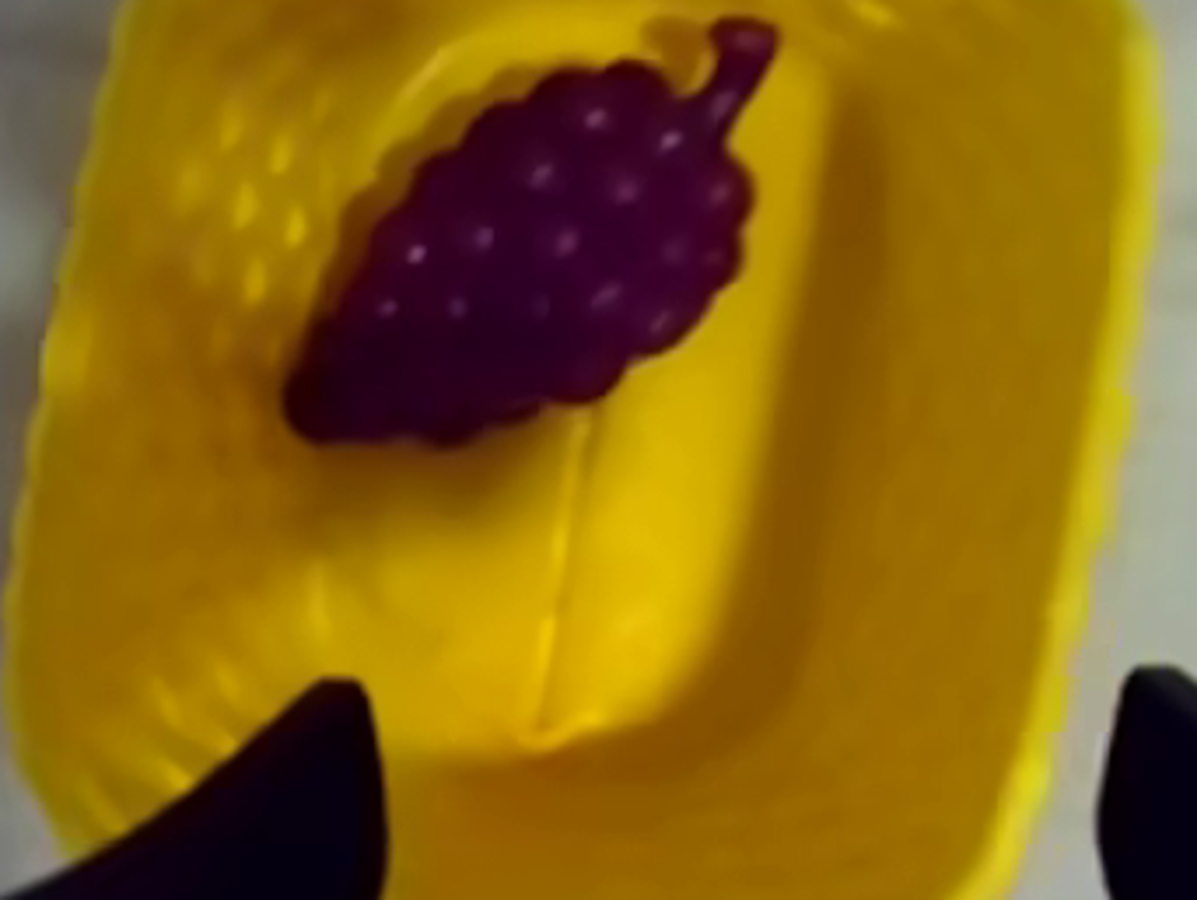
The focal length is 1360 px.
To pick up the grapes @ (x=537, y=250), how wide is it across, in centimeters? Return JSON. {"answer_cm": 6.1}
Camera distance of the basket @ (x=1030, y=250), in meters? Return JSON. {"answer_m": 0.263}
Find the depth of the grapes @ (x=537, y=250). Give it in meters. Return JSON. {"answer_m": 0.277}
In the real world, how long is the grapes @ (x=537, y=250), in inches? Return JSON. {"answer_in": 5.0}
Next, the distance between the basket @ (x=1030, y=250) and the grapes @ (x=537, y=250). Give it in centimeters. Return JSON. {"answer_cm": 10.0}
